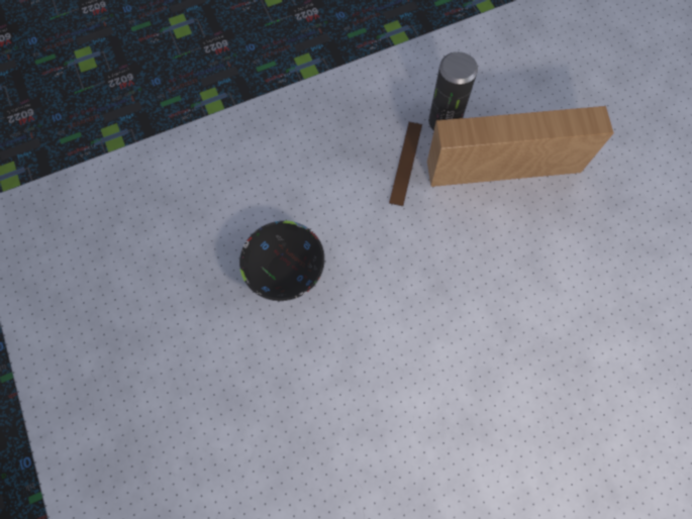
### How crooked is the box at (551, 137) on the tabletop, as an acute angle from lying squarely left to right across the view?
5°.

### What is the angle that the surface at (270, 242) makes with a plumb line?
34°.

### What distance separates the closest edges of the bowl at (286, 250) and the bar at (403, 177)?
13.5 centimetres.

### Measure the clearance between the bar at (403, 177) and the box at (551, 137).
2.0 centimetres.

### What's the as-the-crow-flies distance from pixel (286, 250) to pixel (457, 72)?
34.7 centimetres.

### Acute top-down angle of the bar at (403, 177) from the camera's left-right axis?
76°.

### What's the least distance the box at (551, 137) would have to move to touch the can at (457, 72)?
4.2 centimetres.

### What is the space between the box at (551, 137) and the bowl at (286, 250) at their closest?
19.7 centimetres.

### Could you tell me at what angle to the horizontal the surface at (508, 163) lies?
90°.

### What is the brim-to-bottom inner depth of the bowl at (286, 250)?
4.6 centimetres.

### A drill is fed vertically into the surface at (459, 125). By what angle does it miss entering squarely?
0°.

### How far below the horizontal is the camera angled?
71°.

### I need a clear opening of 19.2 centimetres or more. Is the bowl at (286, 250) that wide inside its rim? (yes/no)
No.

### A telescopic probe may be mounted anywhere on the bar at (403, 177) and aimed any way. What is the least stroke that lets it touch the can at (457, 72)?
1.0 centimetres.

